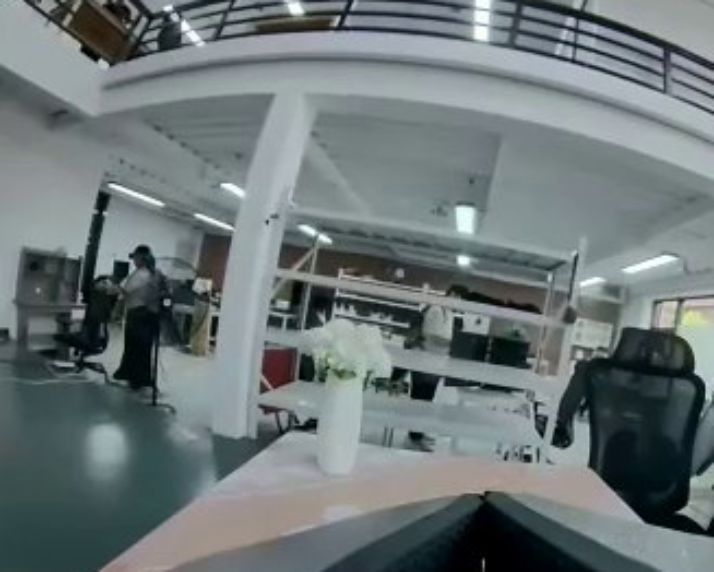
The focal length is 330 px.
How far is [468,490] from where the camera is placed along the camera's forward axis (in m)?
0.49

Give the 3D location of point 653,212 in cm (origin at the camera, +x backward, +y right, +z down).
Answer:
(-244.0, 292.2, -87.5)

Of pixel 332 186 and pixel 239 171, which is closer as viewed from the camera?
pixel 332 186

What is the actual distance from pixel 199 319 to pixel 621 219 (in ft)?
21.12

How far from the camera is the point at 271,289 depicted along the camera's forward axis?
2.38 meters

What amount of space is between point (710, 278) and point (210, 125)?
6.62 meters

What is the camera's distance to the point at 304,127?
7.952 feet

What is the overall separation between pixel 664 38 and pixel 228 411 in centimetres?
462.7

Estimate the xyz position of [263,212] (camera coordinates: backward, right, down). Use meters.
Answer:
(-2.259, -0.617, -0.472)

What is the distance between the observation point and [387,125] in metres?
2.91

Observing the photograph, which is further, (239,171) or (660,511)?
(239,171)

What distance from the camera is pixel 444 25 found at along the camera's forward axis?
7.620 ft

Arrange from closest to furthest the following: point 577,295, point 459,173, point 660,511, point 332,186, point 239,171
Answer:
point 660,511, point 577,295, point 459,173, point 332,186, point 239,171

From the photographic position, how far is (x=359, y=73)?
2182 mm

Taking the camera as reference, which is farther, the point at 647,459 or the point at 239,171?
the point at 239,171

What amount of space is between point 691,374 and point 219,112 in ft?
12.06

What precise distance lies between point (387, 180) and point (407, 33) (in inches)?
72.65

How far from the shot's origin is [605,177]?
233.0cm

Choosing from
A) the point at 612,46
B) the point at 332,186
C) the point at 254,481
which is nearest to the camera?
the point at 254,481

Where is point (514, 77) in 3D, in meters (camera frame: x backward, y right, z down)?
(-1.800, 0.895, -1.387)

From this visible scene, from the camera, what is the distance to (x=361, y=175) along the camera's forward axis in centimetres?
417.4

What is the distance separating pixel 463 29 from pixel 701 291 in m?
4.53

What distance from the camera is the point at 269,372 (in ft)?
8.35
